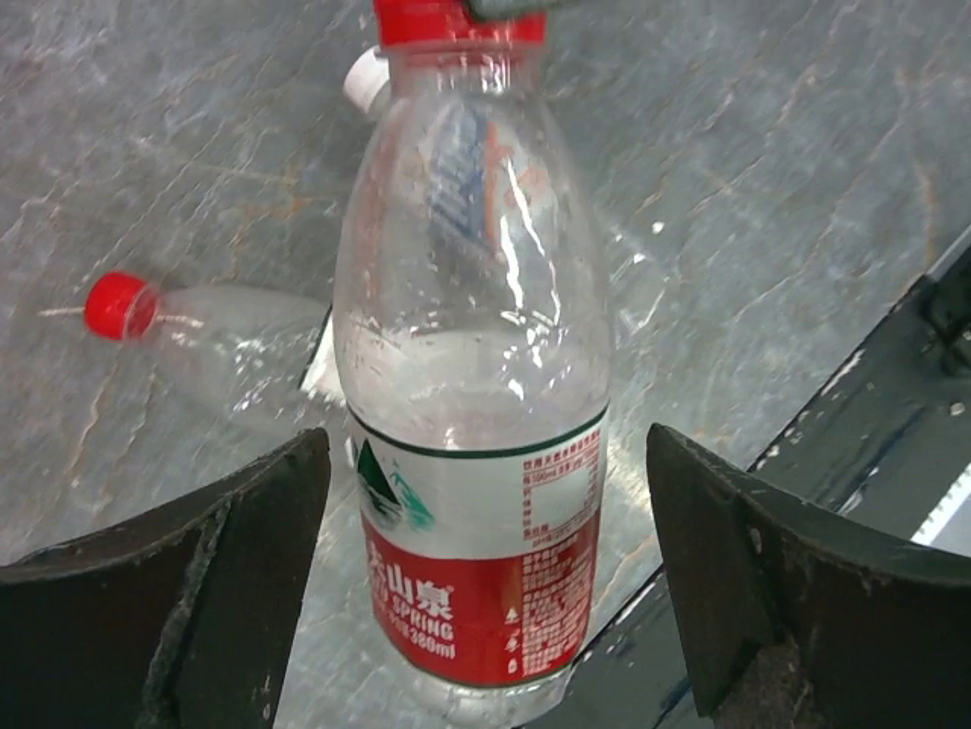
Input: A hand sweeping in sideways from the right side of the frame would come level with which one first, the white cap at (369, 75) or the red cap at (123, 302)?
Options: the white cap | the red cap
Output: the white cap
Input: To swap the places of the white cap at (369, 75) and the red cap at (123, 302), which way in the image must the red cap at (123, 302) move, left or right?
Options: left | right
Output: right
